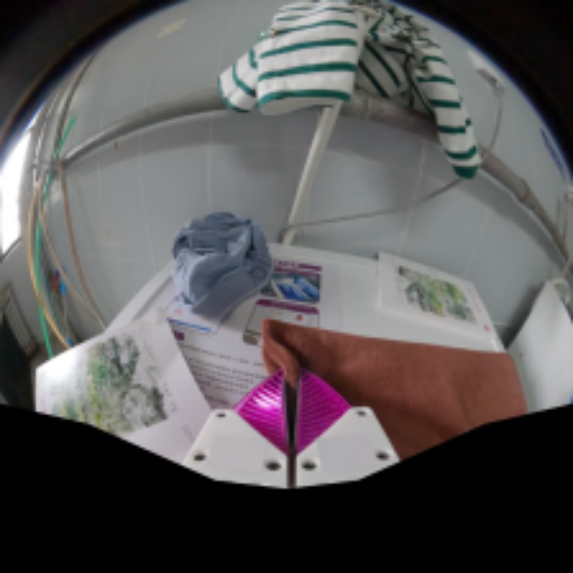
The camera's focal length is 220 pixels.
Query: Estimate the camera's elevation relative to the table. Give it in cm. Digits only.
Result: 17.5
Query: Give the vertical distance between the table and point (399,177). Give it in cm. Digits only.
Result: 17.0
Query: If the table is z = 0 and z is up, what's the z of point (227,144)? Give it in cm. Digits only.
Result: 18.1
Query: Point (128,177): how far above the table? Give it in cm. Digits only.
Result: 12.0
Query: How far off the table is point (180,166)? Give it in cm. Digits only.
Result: 13.5
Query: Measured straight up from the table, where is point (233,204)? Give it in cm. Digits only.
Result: 5.6
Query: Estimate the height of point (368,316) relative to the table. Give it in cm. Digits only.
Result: 0.0
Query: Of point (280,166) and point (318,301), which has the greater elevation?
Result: point (280,166)
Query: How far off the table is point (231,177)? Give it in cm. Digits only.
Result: 11.2
